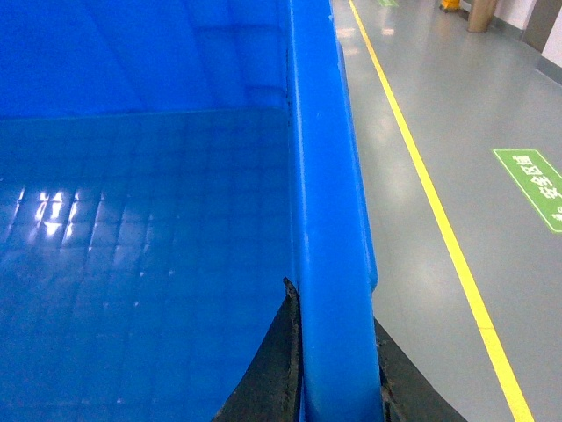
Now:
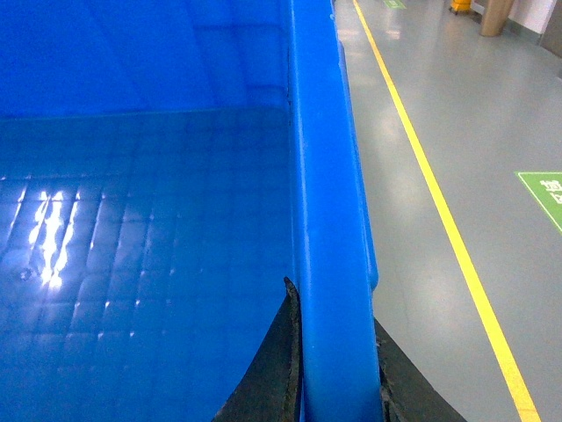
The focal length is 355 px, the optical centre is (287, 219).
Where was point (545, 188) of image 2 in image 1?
[520, 163]
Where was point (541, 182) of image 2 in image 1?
[517, 158]
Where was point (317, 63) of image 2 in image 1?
moved
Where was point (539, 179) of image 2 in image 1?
[515, 156]
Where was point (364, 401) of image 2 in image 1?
on the gripper
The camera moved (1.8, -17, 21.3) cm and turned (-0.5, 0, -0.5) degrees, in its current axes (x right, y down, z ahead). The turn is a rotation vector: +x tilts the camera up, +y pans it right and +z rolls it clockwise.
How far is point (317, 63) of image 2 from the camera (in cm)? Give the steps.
Match in image 1: it moved, so can't triangulate
Depth ≈ 10.8 cm
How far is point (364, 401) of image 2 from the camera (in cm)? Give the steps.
Match in image 1: it moves with the camera, so can't triangulate
Depth ≈ 6.8 cm
